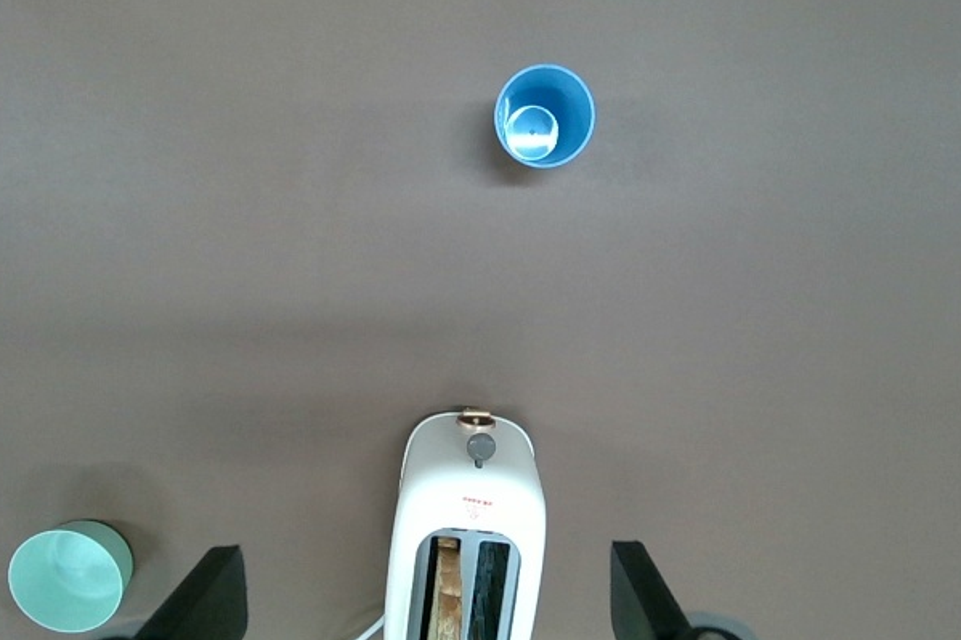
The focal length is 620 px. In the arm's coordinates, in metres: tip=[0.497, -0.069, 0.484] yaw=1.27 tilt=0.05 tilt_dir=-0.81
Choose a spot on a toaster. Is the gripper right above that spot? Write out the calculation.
Toaster: at (470, 558)
Spot straight below the gripper: (465, 311)
Error right in the picture ≈ 0.006 m
Error up in the picture ≈ -0.191 m
Picture right, in the arm's axes = (cos(yaw), sin(yaw)) = (cos(1.27), sin(1.27)) = (0.296, 0.955)
Picture up, in the arm's axes = (-sin(yaw), cos(yaw)) = (-0.955, 0.296)
Move = error right × picture right + error up × picture up = 0.006 × (0.296, 0.955) + (-0.191) × (-0.955, 0.296) = (0.184, -0.051) m
Target = tip + move = (0.497, -0.069) + (0.184, -0.051) = (0.681, -0.120) m
Distance to move = √(0.184² + (-0.051)²) = 0.191 m
Lined up (within 0.02 m)? 0.191 ≥ 0.02, so no
